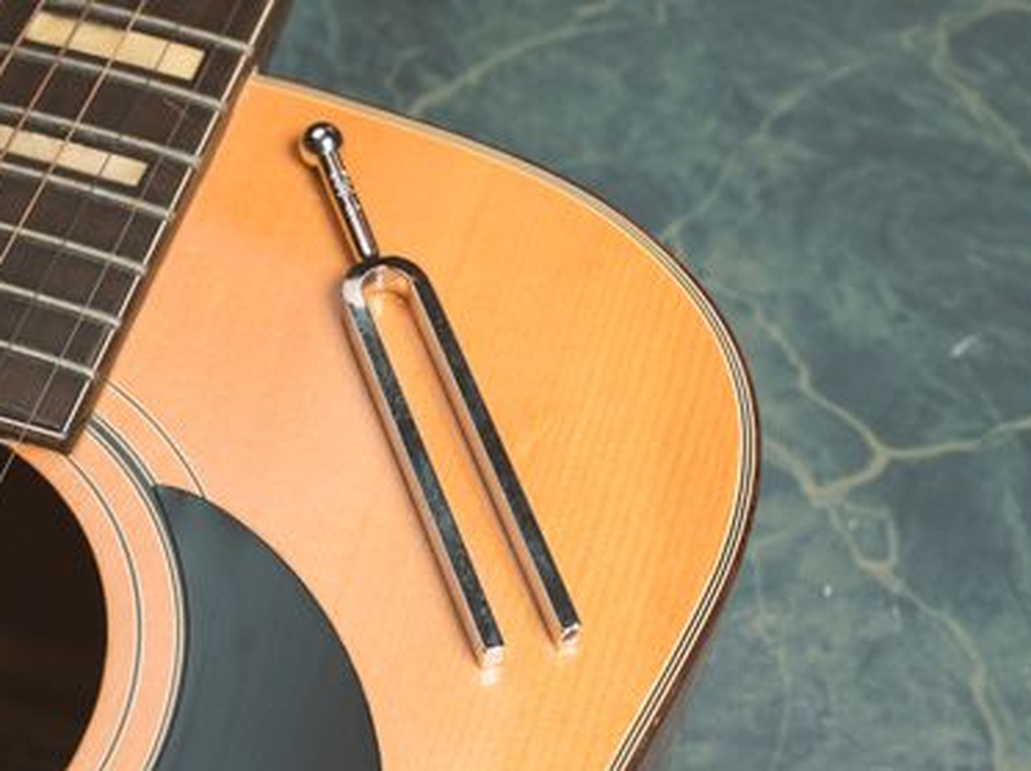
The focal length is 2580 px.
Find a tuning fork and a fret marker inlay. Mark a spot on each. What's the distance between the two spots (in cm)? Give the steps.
Tuning fork: at (460, 404), depth ≈ 48.7 cm
Fret marker inlay: at (53, 150), depth ≈ 50.7 cm
Offset across the image ≈ 9.4 cm
Depth offset = 50.7 − 48.7 = 2.0 cm
Distance = √(offset across the image² + depth offset²) = √(9.4² + 2.0²) = 9.6 cm
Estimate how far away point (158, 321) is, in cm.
49.6
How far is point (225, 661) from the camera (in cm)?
46.5
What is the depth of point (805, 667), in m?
0.647
